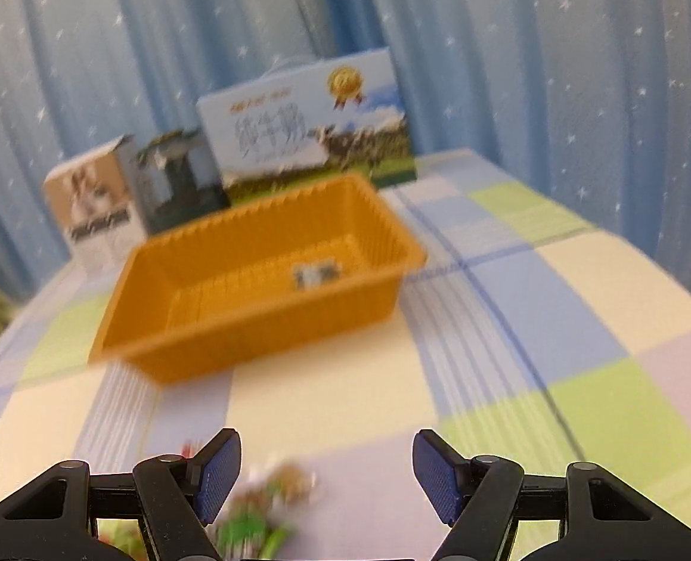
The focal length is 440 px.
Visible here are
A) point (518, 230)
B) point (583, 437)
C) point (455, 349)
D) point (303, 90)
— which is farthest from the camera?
point (303, 90)

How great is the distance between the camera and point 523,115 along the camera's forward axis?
2.448 feet

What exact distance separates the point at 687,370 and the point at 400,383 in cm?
21.1

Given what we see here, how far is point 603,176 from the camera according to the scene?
2.492 feet

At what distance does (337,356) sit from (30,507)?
288mm

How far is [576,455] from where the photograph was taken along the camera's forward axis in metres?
0.215

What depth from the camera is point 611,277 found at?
34.6 cm

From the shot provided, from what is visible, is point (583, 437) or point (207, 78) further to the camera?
point (207, 78)

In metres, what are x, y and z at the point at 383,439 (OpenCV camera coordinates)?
(0.024, 0.098, 0.263)

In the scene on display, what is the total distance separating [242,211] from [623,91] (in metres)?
0.723

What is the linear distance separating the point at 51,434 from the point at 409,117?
2.423 ft

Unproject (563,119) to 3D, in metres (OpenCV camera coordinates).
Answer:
(0.411, -0.314, 0.735)

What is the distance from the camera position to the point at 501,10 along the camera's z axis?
25.69 inches

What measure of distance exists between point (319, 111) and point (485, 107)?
1.144ft

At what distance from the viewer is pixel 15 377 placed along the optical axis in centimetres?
43.1

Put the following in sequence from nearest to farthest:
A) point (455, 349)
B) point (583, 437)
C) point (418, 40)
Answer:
point (583, 437), point (455, 349), point (418, 40)

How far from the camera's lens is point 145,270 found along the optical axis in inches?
18.01

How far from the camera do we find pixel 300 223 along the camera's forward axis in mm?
489

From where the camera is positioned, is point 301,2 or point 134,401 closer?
point 134,401

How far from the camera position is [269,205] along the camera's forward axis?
1.569 feet

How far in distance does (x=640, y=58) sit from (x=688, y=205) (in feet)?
1.199

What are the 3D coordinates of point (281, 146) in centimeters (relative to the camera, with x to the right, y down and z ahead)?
(-8.9, -18.9, 60.4)

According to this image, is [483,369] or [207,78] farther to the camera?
[207,78]
